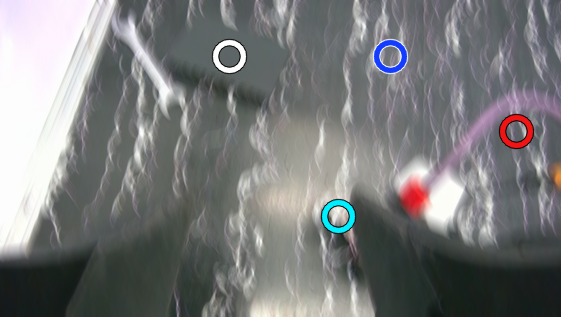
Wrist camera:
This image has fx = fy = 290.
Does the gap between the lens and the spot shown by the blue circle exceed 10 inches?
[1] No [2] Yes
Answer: [2]
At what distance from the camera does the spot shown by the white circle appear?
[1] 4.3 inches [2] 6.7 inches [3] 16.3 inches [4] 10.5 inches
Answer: [3]
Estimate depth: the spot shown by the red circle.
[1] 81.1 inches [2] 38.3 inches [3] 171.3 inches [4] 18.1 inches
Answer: [4]
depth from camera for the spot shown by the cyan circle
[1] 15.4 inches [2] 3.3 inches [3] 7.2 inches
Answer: [1]
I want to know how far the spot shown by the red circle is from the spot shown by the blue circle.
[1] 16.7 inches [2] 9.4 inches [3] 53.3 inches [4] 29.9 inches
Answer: [2]
